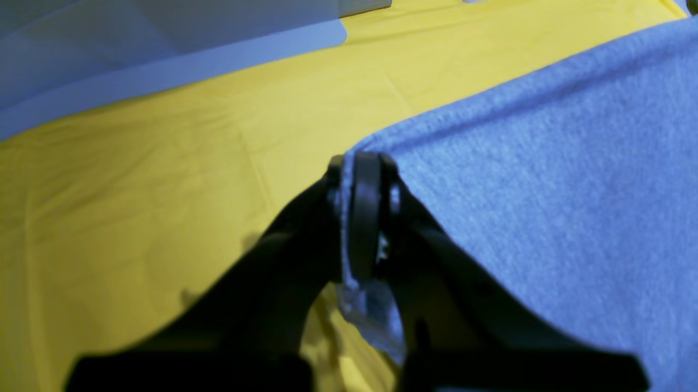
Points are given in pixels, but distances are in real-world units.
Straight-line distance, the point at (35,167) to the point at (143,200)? As the crow flies, the point at (35,167) to the point at (143,200) is 6.5in.
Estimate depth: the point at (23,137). The point at (23,137) appears at a camera distance of 15.3in.
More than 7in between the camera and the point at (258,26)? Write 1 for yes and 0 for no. 1
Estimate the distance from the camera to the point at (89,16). The distance between the lens and the point at (89,16) is 14.1in.
